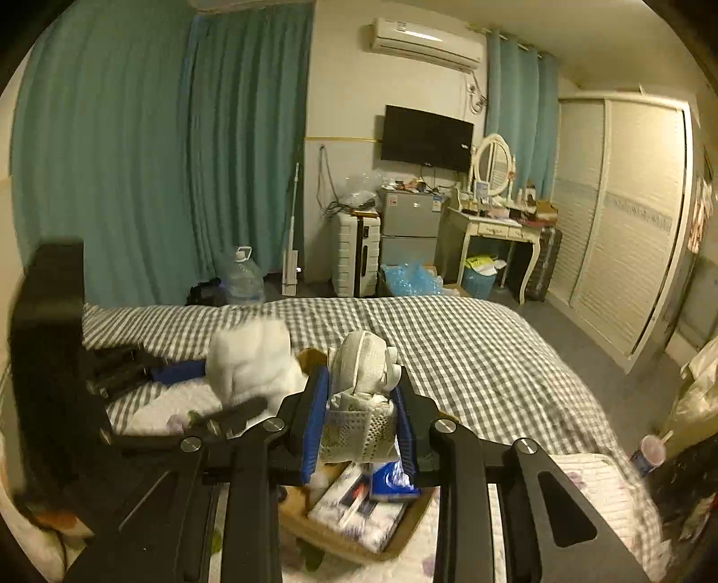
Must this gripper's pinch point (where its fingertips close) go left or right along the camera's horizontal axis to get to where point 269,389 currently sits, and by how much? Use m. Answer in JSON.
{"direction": "left", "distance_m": 0.057}

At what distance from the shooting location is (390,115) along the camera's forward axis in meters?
1.627

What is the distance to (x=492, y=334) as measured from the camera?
557mm

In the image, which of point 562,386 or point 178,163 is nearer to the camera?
point 562,386

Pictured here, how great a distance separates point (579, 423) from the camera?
12.84 inches

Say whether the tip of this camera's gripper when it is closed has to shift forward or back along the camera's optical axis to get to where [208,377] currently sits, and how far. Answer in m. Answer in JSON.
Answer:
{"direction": "forward", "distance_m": 0.038}

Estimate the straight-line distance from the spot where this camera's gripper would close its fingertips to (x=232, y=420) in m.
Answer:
0.077

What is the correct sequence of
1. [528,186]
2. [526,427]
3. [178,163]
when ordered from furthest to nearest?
[528,186], [178,163], [526,427]

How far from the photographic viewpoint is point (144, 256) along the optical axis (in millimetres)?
1200

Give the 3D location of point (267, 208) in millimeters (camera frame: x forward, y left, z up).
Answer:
(1947, 700, 710)

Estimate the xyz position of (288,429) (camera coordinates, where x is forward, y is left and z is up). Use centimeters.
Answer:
(7.5, 2.1, -3.8)

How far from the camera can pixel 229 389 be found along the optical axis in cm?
16.0

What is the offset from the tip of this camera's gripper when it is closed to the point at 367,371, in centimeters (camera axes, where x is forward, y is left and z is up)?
(-1.4, -0.3, 0.6)

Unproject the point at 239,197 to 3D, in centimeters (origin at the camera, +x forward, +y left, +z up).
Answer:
(183.9, 89.5, 78.4)

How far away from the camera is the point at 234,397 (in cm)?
15.8

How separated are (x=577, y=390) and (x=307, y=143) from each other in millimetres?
2027

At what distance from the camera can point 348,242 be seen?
1701mm

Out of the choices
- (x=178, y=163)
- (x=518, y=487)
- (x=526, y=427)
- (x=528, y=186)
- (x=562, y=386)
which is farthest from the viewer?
(x=528, y=186)

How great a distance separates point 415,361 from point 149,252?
1.576 m

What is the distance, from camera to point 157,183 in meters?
1.250

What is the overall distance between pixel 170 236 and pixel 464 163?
87.51 inches

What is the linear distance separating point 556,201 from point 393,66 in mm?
1853

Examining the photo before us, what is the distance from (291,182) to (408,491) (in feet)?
6.816

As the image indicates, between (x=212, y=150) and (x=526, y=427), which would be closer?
(x=526, y=427)

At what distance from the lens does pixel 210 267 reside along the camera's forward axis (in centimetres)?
202.8

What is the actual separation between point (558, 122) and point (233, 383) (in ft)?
9.887

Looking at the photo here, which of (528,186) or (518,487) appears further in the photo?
(528,186)
